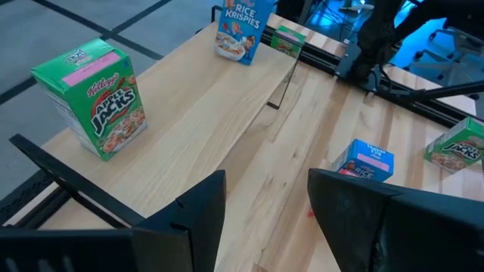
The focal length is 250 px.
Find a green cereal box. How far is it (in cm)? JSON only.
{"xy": [86, 78], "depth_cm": 21.6}
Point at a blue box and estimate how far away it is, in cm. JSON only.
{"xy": [365, 161], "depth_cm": 40.8}
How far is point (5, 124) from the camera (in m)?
1.344
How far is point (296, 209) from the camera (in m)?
0.468
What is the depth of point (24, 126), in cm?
135.4
